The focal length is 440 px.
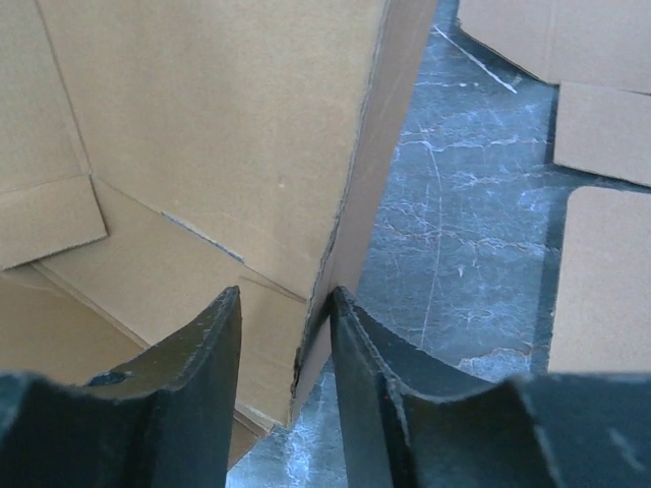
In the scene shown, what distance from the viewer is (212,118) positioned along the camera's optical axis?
16.0 cm

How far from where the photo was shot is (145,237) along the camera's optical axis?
214mm

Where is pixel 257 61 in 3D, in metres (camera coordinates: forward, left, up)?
(0.136, 0.021, 0.057)

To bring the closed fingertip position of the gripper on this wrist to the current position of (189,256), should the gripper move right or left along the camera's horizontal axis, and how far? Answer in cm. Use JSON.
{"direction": "left", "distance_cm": 5.1}

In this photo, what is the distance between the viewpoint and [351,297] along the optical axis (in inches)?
5.24

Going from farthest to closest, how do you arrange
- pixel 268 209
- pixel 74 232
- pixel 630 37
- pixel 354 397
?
pixel 630 37
pixel 74 232
pixel 268 209
pixel 354 397

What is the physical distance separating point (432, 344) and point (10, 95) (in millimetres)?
223

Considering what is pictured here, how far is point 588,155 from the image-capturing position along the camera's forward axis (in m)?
0.219

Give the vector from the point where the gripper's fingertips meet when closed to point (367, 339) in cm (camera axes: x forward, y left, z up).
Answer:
(-5.2, -2.3, -0.3)

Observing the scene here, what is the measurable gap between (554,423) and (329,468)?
0.565 feet

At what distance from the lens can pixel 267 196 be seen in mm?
166

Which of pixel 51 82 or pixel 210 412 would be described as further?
pixel 51 82

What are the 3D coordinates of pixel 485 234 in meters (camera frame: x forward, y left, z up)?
(0.218, -0.076, 0.005)

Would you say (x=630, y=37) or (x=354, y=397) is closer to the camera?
(x=354, y=397)

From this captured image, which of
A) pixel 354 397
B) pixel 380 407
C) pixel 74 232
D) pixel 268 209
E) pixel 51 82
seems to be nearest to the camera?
pixel 380 407

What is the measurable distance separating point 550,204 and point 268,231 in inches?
5.50

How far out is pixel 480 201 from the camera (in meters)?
0.225

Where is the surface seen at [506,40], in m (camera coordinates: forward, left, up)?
(0.248, -0.098, 0.111)

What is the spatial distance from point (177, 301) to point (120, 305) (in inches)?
1.20

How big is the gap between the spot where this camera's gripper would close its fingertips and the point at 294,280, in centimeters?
3.4

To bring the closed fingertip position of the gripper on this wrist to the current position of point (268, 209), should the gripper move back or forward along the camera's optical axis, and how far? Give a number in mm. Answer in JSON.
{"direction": "forward", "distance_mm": 21}

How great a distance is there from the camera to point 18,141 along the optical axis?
0.201 m

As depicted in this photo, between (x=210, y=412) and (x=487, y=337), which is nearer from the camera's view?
(x=210, y=412)

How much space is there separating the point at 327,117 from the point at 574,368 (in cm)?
13.8

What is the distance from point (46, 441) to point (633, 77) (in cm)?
29.5

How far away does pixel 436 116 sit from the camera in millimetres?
248

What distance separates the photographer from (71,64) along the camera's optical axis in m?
0.186
